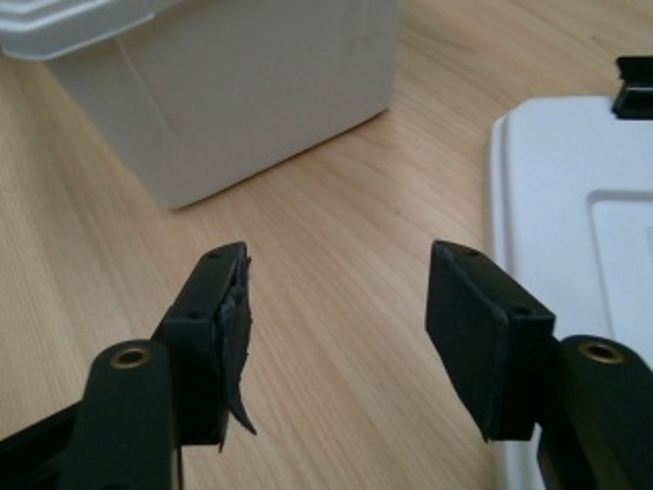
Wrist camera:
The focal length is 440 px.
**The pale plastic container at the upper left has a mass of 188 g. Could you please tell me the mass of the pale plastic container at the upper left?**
188 g

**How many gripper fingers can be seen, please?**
Two

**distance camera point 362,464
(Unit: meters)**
0.185 meters or so.

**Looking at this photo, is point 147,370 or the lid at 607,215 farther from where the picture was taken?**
The more distant is the lid at 607,215.

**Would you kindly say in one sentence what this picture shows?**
The picture shows an open black gripper above a wood-grain surface, with pale plastic storage items on either side.

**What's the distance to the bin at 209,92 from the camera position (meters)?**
That's 0.197 meters.

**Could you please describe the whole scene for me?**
Two black gripper fingers reach in from the bottom of the view, held apart over a light wood-grain surface. A pale plastic container stands at the upper left, and a whitish plastic lid or box with a black clip-like piece is at the right. The inner face of the left finger looks worn and torn.

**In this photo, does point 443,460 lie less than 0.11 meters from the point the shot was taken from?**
nope

